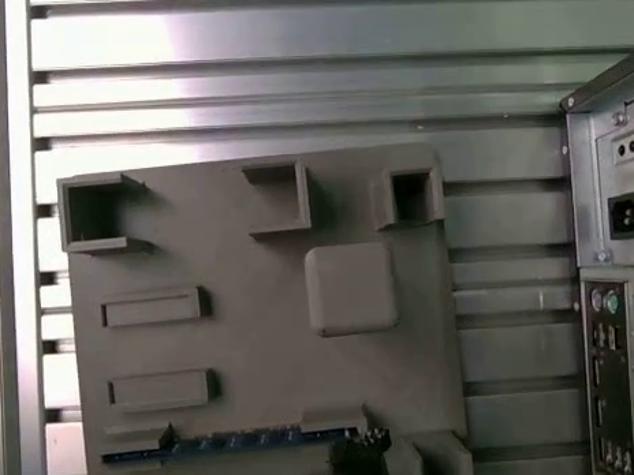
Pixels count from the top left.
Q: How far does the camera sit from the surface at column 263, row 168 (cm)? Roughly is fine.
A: 28 cm
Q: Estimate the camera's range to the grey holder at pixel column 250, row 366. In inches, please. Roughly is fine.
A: 12 in
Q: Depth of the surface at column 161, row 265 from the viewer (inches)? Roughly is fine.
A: 12 in
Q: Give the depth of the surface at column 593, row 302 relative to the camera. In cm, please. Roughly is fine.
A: 30 cm
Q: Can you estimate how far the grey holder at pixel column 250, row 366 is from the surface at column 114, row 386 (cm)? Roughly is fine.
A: 8 cm
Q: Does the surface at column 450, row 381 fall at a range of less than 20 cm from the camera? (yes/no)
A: no
